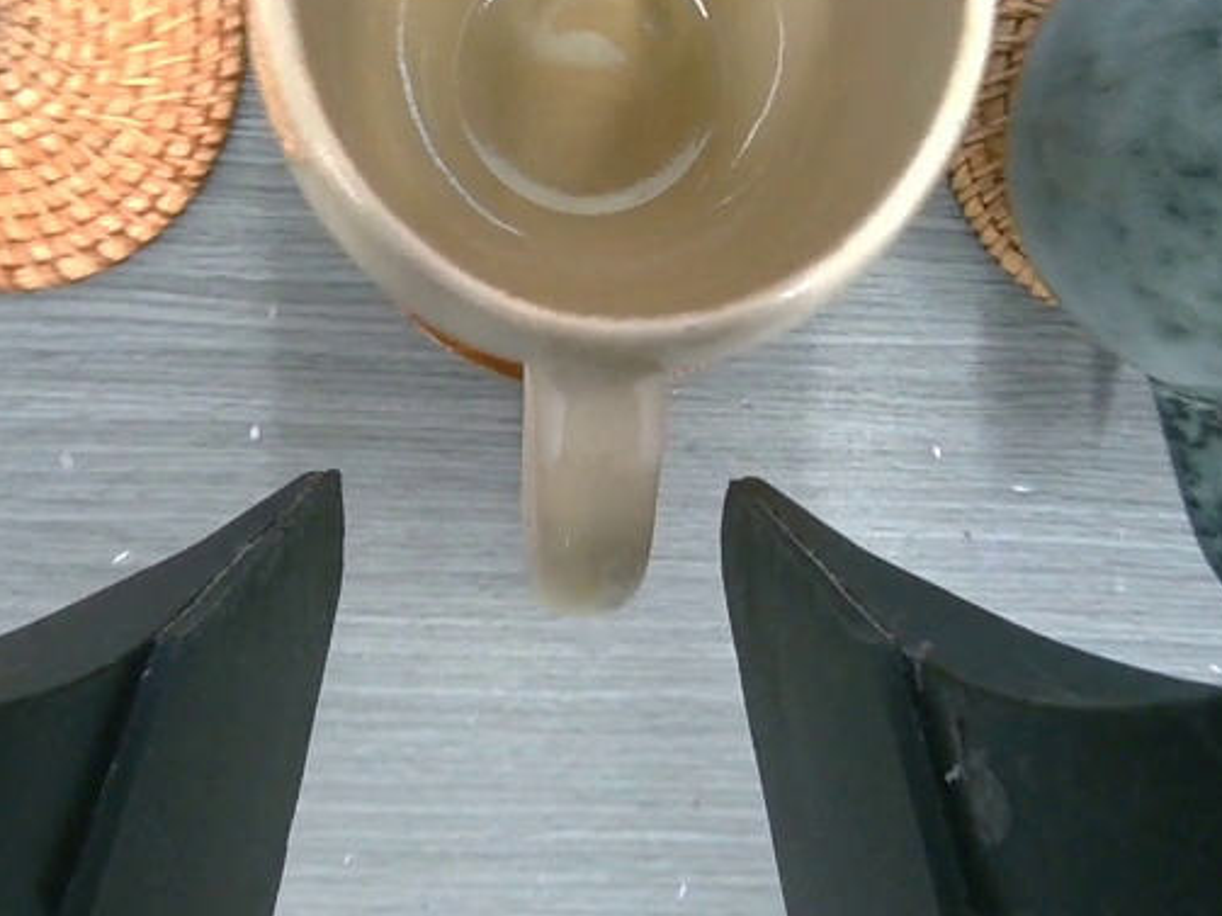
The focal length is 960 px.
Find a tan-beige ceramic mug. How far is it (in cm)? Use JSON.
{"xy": [618, 61], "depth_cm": 19.1}
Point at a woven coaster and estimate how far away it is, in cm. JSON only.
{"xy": [13, 1], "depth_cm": 19.5}
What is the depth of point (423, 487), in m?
0.214
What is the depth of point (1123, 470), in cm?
21.5
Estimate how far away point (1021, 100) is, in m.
0.170
